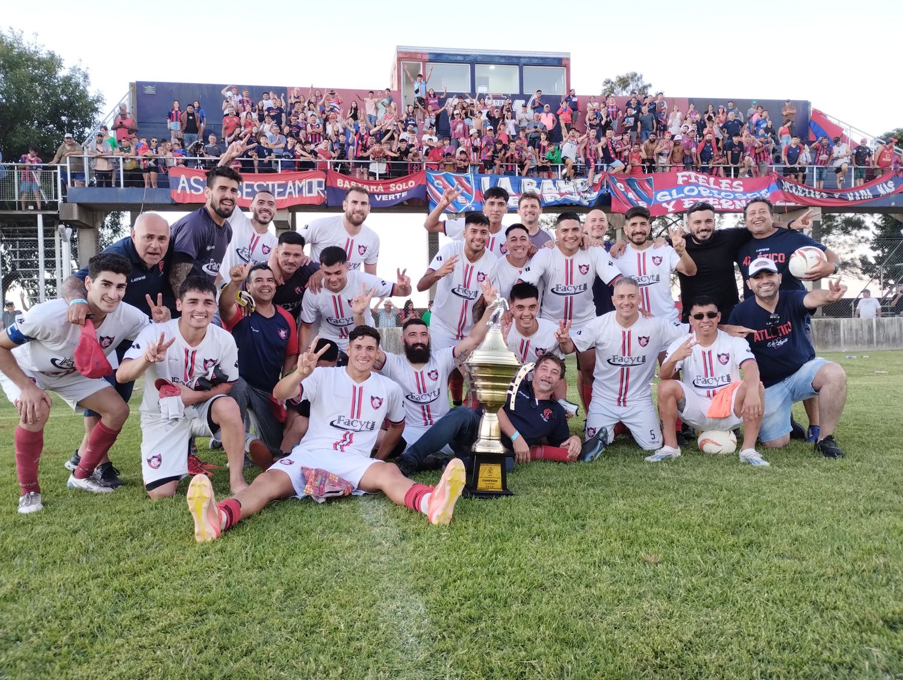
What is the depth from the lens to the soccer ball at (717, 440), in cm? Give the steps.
Edge pixels: (697, 442), (737, 442)
Actual size across the view ≈ 33.3 cm
Apparent size = 737 - 697 = 40 px
Focal length ≈ 640 px
Depth = focal length * actual size / apparent size = 640 * 33.3 / 40 = 532.8 cm
